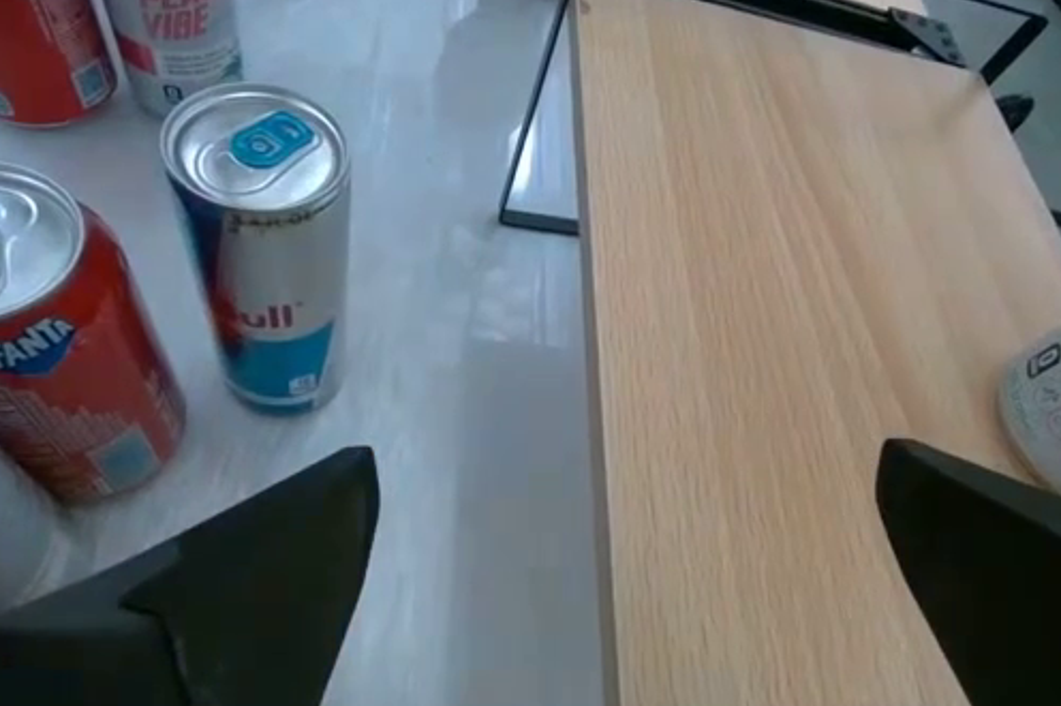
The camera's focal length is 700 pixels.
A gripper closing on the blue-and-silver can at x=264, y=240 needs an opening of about 50 mm.
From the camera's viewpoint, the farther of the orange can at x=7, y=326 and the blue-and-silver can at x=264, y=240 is the blue-and-silver can.
